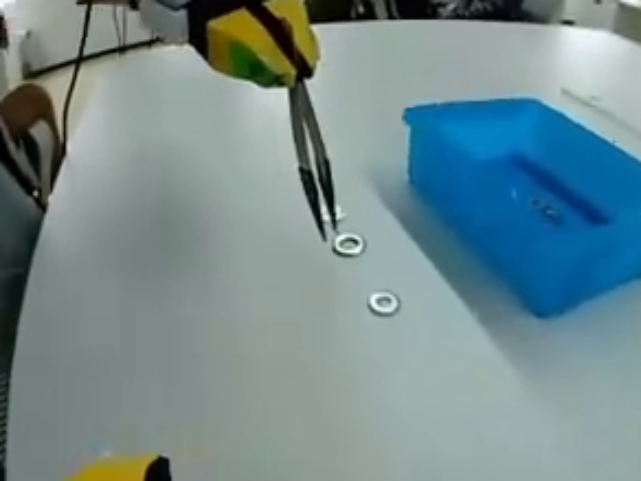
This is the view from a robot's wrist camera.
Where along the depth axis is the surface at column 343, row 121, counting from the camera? 419 mm, roughly.
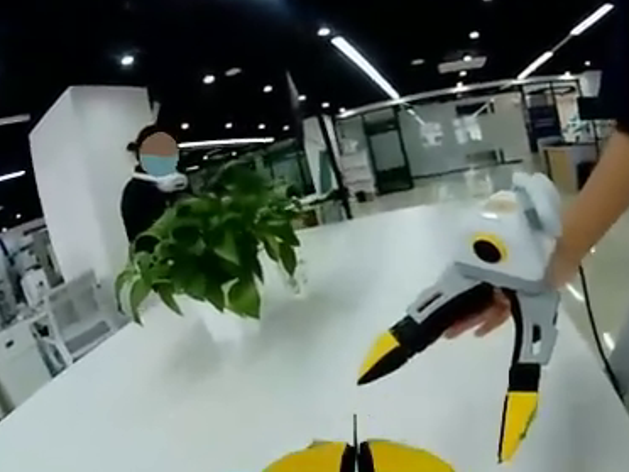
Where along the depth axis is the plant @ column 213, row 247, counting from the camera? 570 mm, roughly.
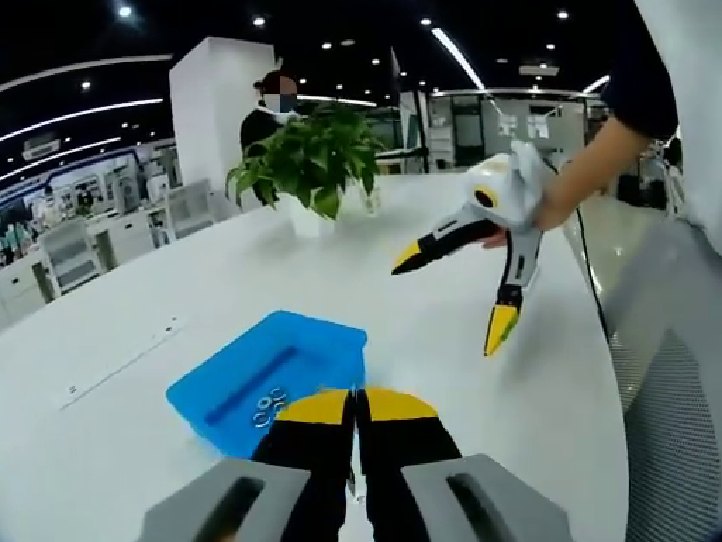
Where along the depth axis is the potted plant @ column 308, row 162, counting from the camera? 601 mm, roughly.
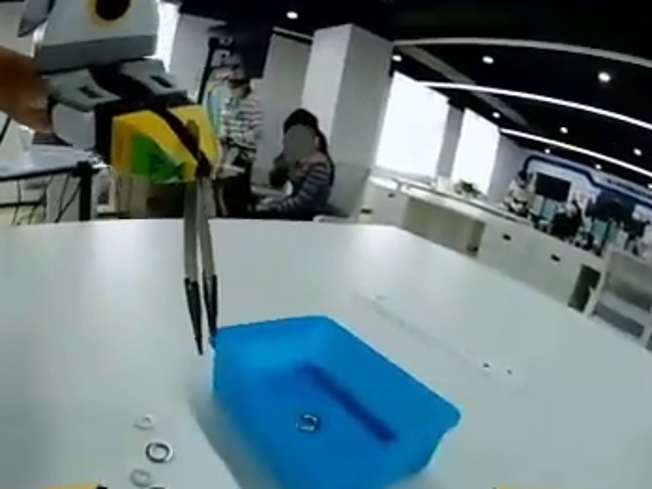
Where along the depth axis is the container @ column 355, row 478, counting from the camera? 189 mm, roughly.
